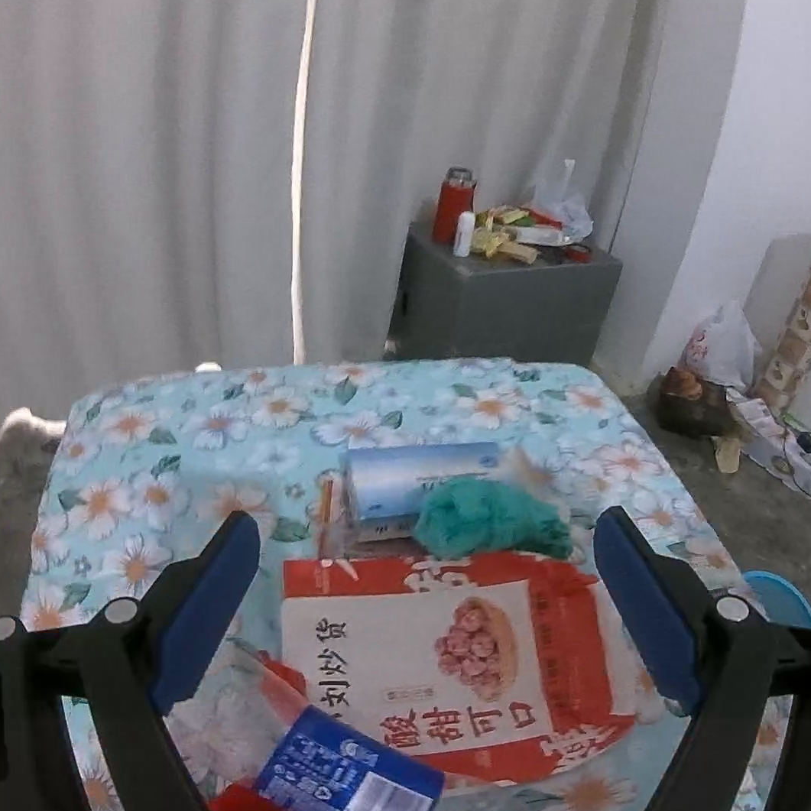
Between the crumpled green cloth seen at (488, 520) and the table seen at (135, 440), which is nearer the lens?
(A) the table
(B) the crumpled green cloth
B

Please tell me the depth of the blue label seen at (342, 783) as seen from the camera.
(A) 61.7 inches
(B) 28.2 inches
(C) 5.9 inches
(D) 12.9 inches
C

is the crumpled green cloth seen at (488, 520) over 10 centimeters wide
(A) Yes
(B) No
B

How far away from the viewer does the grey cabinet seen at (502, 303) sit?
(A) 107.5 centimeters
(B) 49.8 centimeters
A

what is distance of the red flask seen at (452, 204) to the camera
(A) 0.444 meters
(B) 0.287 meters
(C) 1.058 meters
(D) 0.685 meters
C

